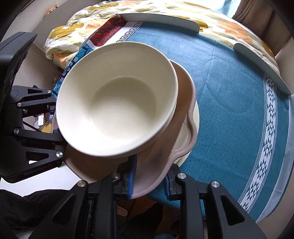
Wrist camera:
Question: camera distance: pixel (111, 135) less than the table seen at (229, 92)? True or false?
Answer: true

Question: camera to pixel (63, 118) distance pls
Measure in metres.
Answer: 0.085

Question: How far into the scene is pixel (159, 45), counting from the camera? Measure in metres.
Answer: 0.218

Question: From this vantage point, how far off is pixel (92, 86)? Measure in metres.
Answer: 0.114

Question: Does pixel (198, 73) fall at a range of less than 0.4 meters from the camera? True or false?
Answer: true

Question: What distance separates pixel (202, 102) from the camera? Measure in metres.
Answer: 0.182

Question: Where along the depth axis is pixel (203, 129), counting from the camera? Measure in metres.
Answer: 0.173

